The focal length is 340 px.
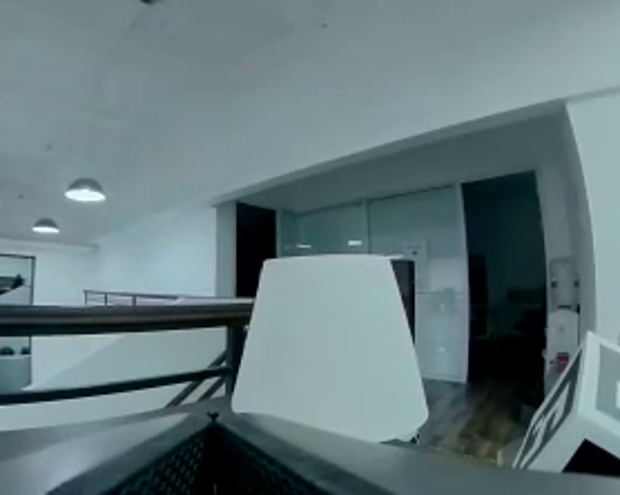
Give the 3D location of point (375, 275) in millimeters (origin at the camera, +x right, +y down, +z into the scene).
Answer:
(68, 28, 354)

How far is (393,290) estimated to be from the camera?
37.1 cm

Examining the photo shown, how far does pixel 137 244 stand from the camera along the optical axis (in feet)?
17.64

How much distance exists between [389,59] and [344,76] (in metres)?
0.43

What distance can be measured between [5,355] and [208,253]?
20.937 feet

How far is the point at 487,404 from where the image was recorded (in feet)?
10.04

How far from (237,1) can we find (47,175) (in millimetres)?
4803

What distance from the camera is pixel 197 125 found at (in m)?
4.09

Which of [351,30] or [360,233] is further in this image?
[360,233]

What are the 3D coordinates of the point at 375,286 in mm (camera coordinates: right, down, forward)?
(67, 39, 350)

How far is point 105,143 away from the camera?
4.54 m

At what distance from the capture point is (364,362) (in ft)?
1.03

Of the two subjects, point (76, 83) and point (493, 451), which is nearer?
point (493, 451)

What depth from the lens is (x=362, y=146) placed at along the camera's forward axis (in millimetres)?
2748

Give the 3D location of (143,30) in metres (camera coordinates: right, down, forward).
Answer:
(-1.553, -2.248, 2.767)

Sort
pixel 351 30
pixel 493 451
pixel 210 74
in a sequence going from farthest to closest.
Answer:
1. pixel 210 74
2. pixel 351 30
3. pixel 493 451

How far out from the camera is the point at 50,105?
338.3cm

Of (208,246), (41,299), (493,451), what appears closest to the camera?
(493,451)

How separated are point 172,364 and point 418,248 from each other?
3.40m

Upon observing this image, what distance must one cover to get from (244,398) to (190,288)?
444.6 cm

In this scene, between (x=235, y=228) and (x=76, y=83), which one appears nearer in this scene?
(x=76, y=83)

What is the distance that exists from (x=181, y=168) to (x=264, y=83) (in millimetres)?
1644

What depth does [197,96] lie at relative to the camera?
13.094 ft
